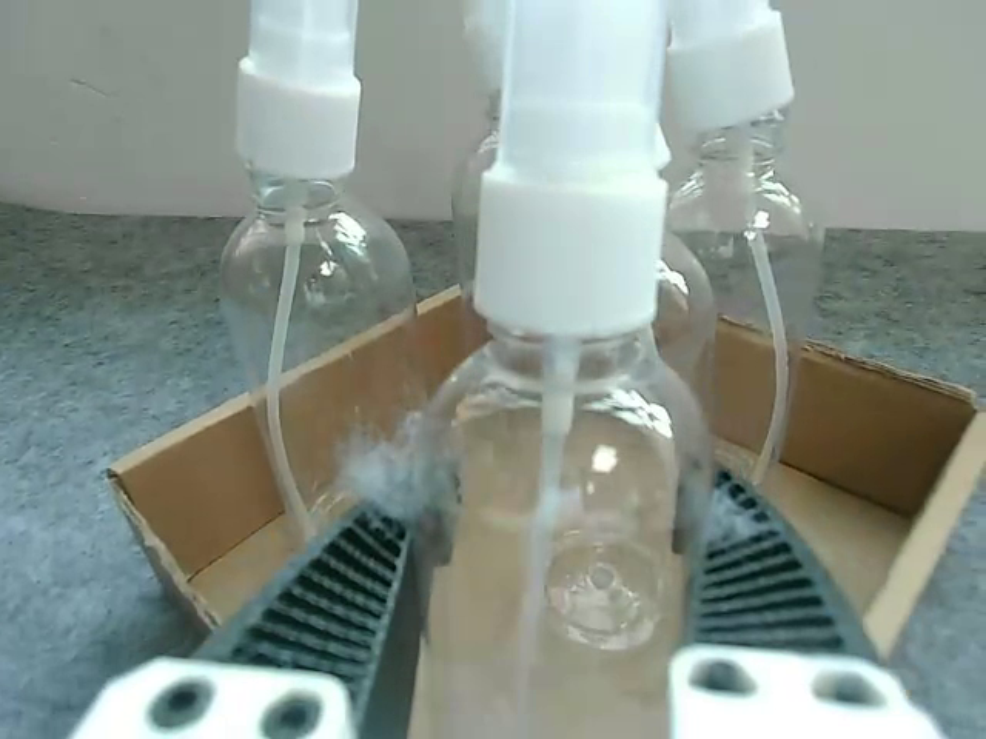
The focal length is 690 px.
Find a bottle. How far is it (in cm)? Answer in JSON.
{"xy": [316, 268], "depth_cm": 13.8}
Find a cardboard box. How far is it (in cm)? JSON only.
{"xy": [885, 454], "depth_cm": 18.5}
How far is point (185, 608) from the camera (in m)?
0.167
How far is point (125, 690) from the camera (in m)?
0.074
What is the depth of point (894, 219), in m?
0.341
